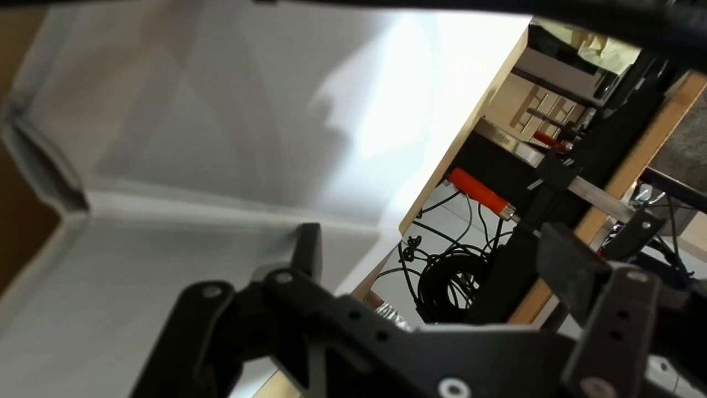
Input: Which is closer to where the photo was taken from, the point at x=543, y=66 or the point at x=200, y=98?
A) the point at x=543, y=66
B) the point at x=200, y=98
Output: B)
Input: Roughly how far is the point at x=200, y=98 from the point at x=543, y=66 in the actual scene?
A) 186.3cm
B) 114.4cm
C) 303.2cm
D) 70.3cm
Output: A)
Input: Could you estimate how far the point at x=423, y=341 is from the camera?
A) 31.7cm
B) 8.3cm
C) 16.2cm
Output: B)
